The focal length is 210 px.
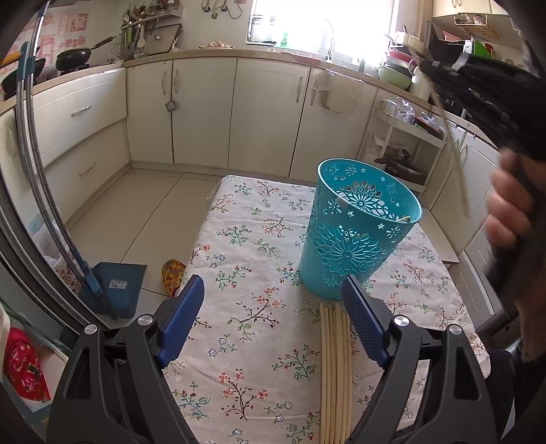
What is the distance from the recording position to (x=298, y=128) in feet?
3.43

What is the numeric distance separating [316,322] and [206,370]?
14.7 centimetres

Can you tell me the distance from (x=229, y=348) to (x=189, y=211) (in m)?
0.91

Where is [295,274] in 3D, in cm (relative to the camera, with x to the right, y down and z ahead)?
(3.5, 7.7, 30.2)

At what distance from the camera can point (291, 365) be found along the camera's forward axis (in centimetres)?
19.6

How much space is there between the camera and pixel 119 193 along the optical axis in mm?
1031

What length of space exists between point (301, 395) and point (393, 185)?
28.3 centimetres

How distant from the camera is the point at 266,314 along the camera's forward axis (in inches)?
9.67

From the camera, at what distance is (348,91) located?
0.77m

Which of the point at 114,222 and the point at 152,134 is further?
the point at 152,134

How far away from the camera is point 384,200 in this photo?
26.3 cm

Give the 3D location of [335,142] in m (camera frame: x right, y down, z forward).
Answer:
(0.353, -0.440, 1.071)

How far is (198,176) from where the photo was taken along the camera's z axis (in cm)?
126.7

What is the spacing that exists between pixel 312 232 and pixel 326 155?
100.6cm

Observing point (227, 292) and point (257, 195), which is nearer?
point (227, 292)

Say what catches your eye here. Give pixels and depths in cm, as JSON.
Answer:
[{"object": "white shelf rack", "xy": [406, 147], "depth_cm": 99.6}, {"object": "floral tablecloth", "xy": [246, 246], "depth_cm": 32.7}, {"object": "slipper", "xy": [172, 273], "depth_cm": 64.3}, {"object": "teal perforated cup", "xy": [358, 229], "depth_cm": 18.1}, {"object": "blue dustpan", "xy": [116, 283], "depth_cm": 61.0}]

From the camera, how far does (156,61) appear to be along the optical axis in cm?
77.7

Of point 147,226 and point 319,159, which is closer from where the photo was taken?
point 147,226
